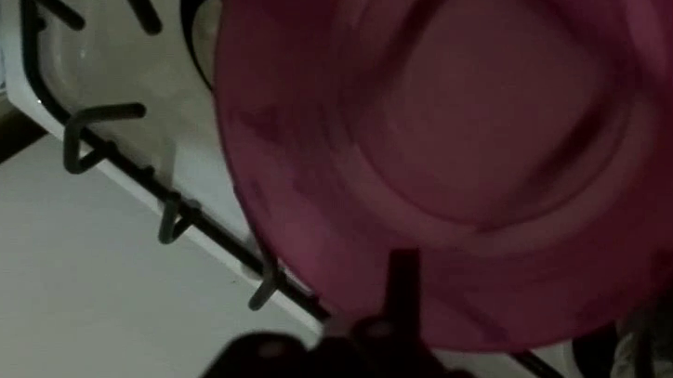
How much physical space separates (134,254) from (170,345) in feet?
0.21

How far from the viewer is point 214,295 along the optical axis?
441 mm

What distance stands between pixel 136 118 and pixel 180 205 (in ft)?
0.17

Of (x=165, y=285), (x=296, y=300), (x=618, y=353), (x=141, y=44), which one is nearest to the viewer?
(x=618, y=353)

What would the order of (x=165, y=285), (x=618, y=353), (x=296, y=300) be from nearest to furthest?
(x=618, y=353) → (x=296, y=300) → (x=165, y=285)

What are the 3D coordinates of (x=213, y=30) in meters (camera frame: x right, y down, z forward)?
(-0.048, -0.063, 0.282)

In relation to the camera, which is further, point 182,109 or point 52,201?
point 52,201

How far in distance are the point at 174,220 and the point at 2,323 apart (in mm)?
132

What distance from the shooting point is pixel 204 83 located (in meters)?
0.30

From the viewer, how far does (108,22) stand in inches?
12.45

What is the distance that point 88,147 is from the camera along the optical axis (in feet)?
1.24

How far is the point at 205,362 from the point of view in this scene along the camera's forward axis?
425mm

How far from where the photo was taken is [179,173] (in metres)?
0.36

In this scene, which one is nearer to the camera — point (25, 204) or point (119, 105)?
point (119, 105)

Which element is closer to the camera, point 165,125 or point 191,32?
point 191,32

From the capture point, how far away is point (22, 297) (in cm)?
42.7

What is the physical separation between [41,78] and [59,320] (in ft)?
0.48

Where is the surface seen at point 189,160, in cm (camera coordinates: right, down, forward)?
(-7.1, -1.4, 34.6)

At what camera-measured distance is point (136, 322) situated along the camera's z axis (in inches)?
16.91

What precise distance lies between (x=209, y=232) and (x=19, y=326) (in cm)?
13.8

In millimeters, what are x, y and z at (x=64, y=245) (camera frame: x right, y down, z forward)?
(-168, 36, 445)

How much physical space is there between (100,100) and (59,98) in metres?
0.03

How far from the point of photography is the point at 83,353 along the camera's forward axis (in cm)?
41.6
